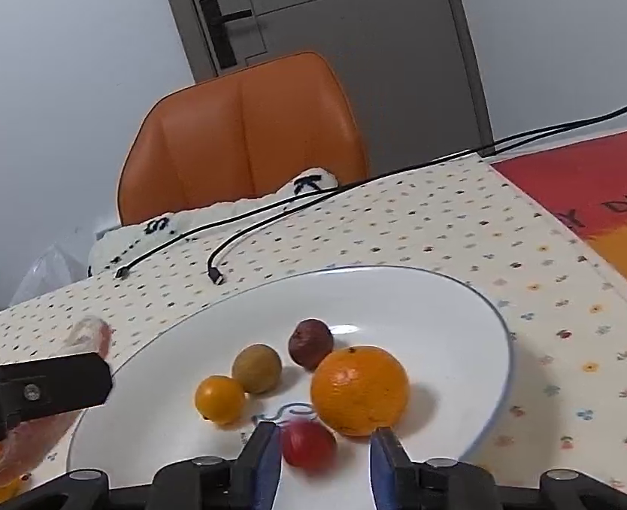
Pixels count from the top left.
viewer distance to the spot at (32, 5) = 153.5 centimetres
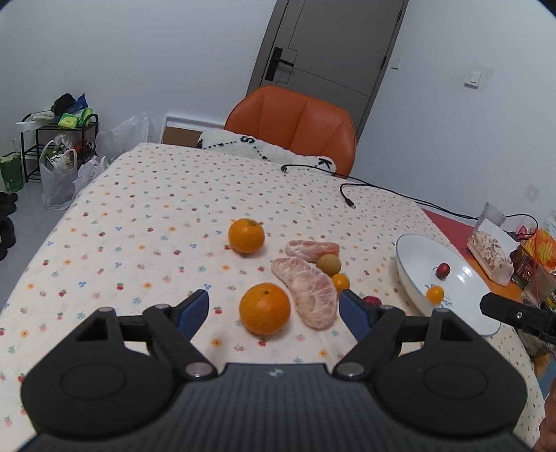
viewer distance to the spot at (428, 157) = 113.3 centimetres
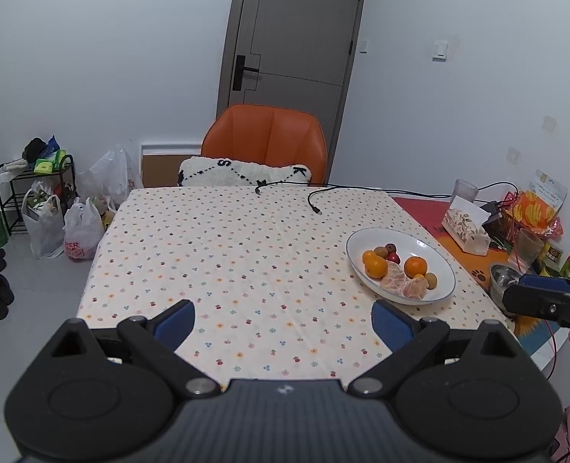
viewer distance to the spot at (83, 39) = 110.6 centimetres
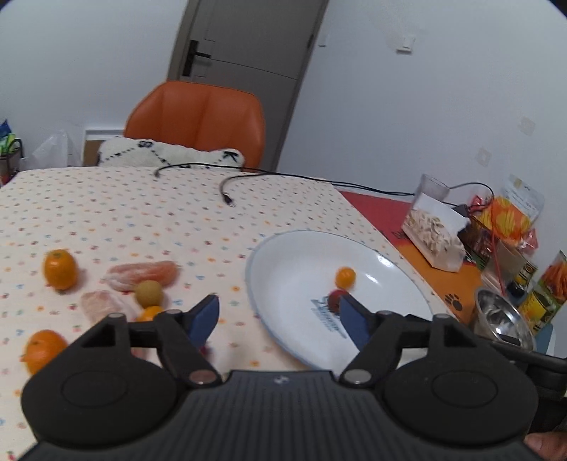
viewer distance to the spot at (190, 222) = 34.0 centimetres
